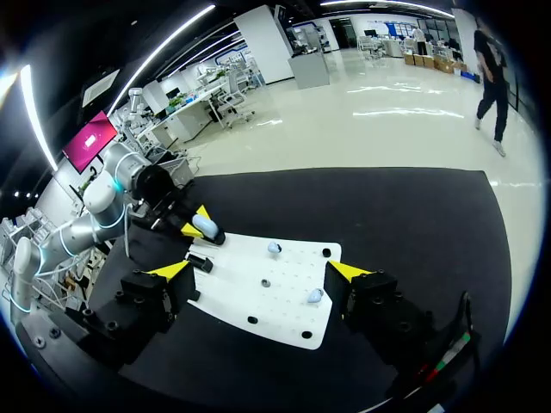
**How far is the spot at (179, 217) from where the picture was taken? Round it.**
Close to 34 cm.

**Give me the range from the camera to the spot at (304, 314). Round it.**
The spot at (304, 314) sits about 21 cm away.

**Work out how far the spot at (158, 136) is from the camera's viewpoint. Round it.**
About 386 cm from the camera.

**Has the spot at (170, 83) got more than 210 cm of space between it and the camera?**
yes

